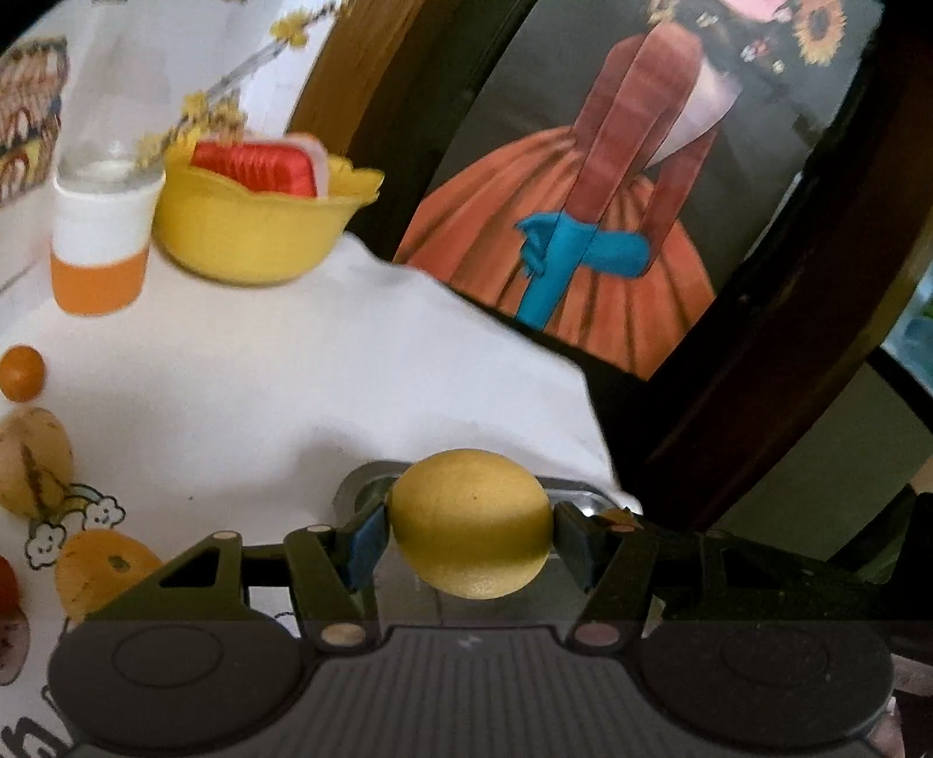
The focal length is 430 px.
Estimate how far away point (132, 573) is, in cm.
10.5
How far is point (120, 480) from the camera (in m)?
0.16
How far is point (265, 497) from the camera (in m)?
0.20
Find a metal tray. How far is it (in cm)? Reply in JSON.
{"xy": [400, 598], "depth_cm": 19.2}
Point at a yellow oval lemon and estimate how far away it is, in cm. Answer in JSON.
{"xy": [471, 519], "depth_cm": 12.9}
